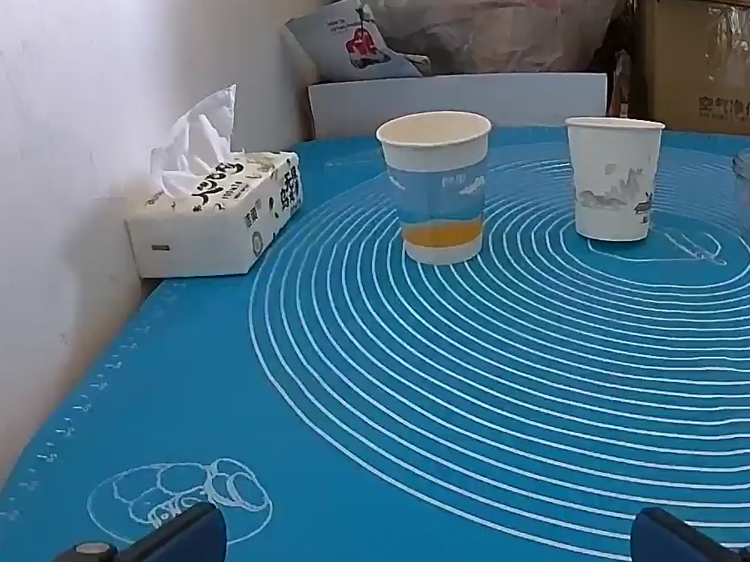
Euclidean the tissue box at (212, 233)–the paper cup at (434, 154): 0.154 meters
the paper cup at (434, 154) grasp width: 0.057 meters
